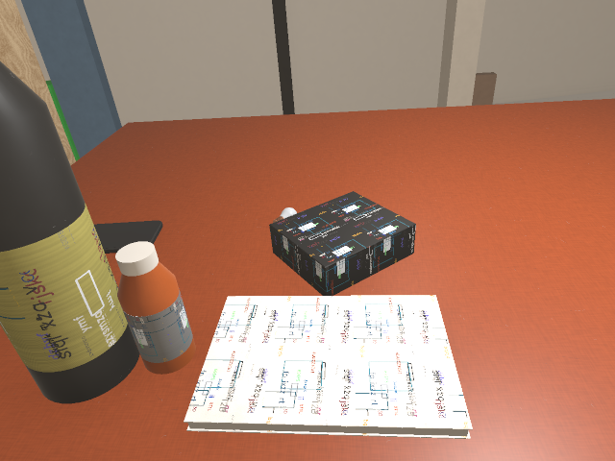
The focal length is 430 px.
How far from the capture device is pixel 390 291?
45.5 centimetres

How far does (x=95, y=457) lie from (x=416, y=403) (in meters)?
0.244

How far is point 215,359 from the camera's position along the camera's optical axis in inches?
14.79

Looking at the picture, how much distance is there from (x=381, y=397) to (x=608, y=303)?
10.19 inches

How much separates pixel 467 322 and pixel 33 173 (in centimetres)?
37.8

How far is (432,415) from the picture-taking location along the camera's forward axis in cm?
31.6

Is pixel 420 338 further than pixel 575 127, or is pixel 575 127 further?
pixel 575 127

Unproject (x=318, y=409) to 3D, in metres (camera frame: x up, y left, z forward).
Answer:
(-0.137, -0.008, 0.326)

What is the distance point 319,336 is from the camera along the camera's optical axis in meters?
0.391

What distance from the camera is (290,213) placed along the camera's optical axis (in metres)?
0.575

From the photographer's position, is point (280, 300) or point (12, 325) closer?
point (12, 325)

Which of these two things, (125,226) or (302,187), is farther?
(302,187)

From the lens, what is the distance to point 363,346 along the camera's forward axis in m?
0.377

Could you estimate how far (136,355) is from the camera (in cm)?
39.6

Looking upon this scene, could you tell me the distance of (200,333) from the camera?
42.1 centimetres

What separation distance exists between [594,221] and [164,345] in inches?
20.86

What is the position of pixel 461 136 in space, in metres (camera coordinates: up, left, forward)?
(0.181, -0.298, 0.824)
